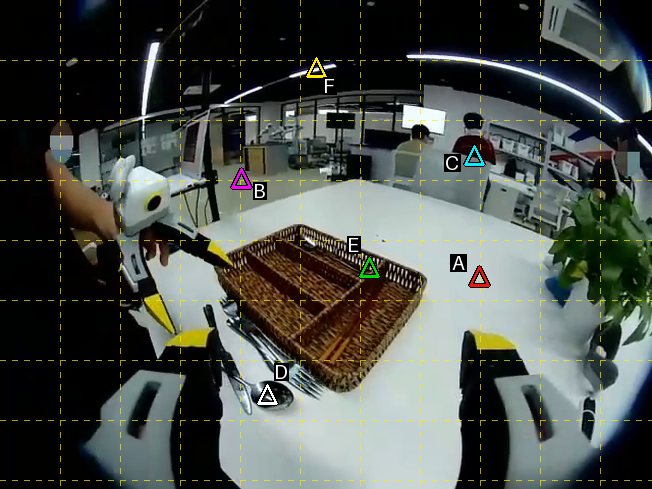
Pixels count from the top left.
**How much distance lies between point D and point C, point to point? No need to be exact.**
approximately 91 inches

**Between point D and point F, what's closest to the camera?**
point D

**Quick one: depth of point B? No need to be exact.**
approximately 185 inches

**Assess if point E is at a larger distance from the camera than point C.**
no

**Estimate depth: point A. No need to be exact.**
approximately 18 inches

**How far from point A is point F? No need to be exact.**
approximately 201 inches

